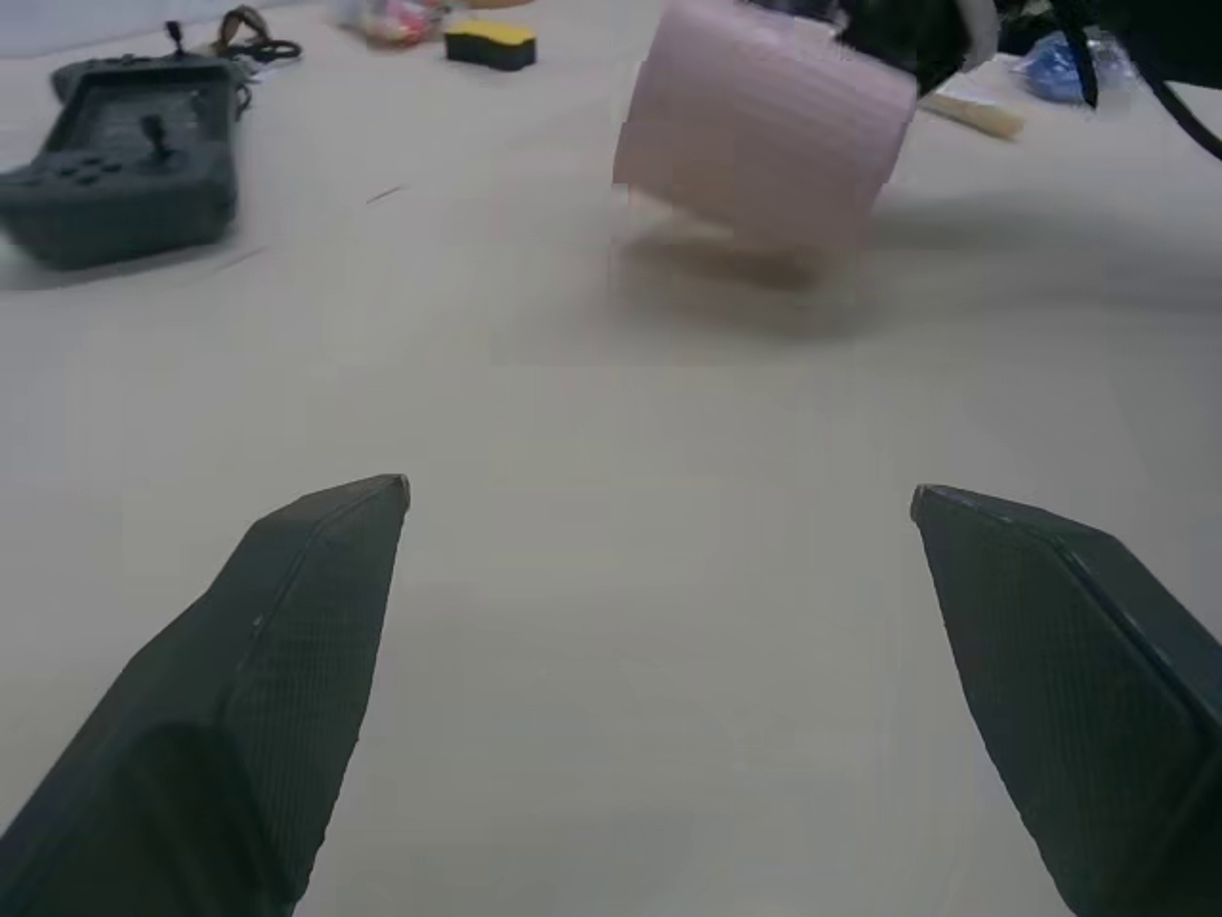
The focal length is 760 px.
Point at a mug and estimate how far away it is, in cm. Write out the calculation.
Pixel: (762, 130)
Opposite edges: (637, 71), (888, 175)
Apparent size = sqrt((888 - 637)^2 + (175 - 71)^2) = 272 px
Actual size: about 10.0 cm
Depth = focal length * actual size / apparent size = 760 * 10.0 / 272 = 27.9 cm
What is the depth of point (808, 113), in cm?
27.3
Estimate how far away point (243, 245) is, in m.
0.345
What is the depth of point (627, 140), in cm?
29.0
